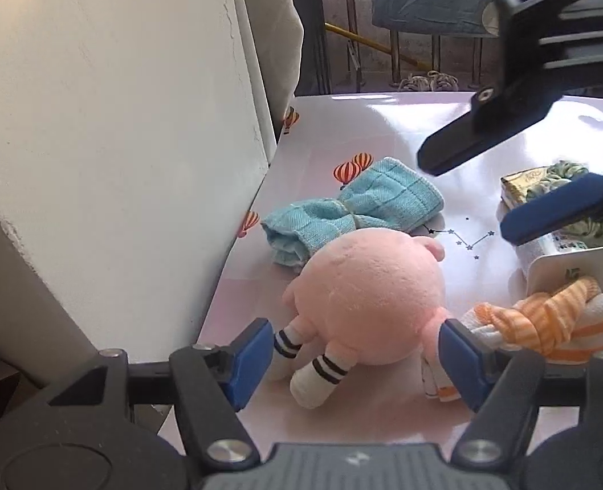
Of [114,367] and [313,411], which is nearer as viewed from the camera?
[114,367]

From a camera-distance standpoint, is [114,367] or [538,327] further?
[538,327]

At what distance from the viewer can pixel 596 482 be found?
0.043 metres

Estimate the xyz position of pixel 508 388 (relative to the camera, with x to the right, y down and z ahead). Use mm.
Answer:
(41, 30, 75)

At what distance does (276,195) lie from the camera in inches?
16.21

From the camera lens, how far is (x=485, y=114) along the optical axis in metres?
0.122

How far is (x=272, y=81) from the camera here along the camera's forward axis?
45.8 centimetres

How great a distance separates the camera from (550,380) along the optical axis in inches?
3.04

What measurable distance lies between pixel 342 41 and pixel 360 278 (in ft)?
4.380

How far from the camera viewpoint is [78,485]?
5.0 centimetres

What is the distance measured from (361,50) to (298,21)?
42.23 inches

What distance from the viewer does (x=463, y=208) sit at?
1.149ft

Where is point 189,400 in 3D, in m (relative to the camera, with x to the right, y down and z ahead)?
(-0.023, 0.031, 0.078)

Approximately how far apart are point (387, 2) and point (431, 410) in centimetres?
128.1

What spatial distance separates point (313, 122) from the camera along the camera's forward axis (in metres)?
0.492

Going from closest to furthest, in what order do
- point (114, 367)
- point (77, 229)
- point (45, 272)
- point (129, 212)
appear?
1. point (114, 367)
2. point (45, 272)
3. point (77, 229)
4. point (129, 212)

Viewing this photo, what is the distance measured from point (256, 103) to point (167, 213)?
185 millimetres

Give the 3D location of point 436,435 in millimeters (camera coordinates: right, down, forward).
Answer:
(73, 109, 214)

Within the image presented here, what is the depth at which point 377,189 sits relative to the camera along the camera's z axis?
34.0 centimetres

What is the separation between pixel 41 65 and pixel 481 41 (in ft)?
4.688

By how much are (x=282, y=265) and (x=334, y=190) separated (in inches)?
4.06

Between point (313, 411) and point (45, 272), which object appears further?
point (313, 411)

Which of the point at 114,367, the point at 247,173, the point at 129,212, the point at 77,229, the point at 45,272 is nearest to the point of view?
the point at 114,367
